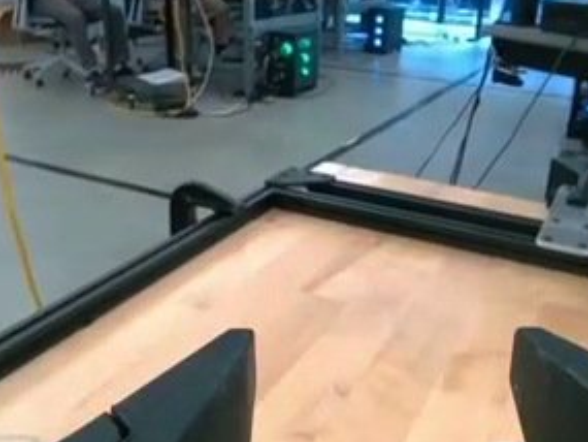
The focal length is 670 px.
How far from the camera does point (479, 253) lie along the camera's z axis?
63.8 cm

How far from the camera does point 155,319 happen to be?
1.679ft

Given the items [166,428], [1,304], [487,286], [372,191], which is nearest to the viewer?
[166,428]

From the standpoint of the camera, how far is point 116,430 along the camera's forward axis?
71mm

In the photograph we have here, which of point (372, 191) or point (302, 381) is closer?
point (302, 381)

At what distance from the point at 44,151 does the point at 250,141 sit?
1132 mm

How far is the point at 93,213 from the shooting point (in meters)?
2.922

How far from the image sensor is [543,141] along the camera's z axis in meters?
3.968

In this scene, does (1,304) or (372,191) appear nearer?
(372,191)

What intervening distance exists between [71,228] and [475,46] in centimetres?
385.2

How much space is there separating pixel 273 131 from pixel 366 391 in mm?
3751

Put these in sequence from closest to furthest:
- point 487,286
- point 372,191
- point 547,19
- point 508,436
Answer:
point 508,436 < point 487,286 < point 372,191 < point 547,19

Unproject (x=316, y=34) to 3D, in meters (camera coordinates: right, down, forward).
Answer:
(0.175, -1.388, 4.995)

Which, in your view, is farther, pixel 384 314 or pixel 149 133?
pixel 149 133

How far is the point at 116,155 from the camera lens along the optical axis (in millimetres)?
3623

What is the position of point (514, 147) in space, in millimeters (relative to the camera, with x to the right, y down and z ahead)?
(1280, -424, 3826)

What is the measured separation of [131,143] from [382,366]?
354.2 cm

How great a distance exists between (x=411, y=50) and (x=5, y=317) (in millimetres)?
4384

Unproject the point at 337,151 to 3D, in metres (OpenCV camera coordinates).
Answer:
(0.249, -0.390, 3.789)

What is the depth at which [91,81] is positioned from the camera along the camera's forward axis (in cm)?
476.7

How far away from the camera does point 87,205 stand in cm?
299.4

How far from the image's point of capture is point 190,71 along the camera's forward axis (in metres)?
4.727

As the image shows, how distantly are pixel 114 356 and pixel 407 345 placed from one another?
0.684ft
